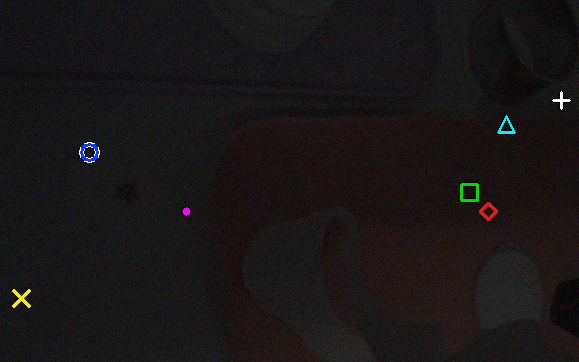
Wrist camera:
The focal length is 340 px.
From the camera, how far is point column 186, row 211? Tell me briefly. 0.186 m or so.
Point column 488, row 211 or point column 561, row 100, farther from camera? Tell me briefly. Point column 561, row 100, I'd say.
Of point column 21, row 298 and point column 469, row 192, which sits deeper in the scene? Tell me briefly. point column 469, row 192
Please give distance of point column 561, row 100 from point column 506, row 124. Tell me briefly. roughly 0.074 m
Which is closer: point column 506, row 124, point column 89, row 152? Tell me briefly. point column 89, row 152
